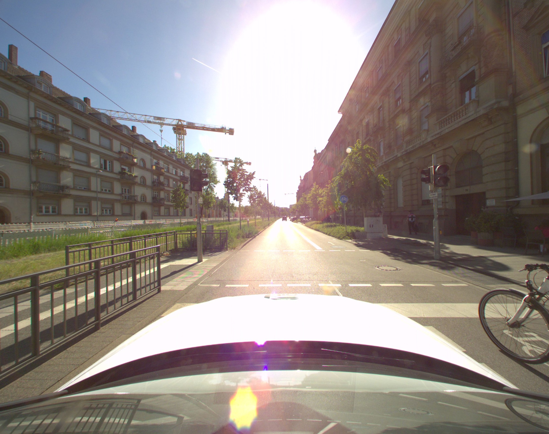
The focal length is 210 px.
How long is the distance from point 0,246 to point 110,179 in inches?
931

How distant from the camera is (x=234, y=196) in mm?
17126

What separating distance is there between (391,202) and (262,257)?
660 inches

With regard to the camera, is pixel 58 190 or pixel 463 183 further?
pixel 58 190

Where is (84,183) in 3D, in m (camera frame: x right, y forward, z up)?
(-24.94, 26.46, 4.07)

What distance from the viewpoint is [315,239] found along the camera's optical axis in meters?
14.4

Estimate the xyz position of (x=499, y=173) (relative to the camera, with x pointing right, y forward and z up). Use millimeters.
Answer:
(10447, 9680, 1960)

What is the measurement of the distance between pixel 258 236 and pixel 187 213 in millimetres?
43655

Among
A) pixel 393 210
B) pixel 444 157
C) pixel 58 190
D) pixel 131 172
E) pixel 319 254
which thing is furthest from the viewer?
pixel 131 172

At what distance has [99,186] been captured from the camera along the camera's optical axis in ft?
92.7

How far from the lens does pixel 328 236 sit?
1682cm

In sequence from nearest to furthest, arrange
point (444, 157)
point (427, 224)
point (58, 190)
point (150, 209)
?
1. point (444, 157)
2. point (427, 224)
3. point (58, 190)
4. point (150, 209)

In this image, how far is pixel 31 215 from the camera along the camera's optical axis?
20578 mm

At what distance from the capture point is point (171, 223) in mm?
26105

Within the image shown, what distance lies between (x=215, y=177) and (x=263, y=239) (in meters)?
54.7

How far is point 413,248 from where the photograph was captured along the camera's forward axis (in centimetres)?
931

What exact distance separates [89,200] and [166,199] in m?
18.0

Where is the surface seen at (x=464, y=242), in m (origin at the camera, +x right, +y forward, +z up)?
(9.09, 10.04, -1.29)

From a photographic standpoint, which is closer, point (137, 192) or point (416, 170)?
point (416, 170)

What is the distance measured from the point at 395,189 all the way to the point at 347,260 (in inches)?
607

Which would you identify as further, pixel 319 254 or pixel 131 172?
pixel 131 172

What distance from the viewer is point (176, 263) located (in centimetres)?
702

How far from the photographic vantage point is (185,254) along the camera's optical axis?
28.2 ft
